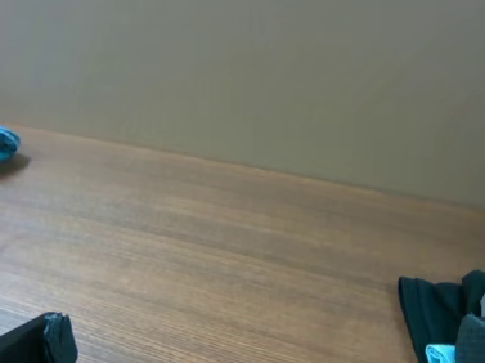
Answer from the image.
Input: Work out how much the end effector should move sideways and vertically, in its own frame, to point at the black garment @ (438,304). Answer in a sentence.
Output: It's 15.3 cm right and 18.4 cm down.
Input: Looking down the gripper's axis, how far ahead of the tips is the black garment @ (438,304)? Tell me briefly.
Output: The black garment @ (438,304): 22.3 cm.
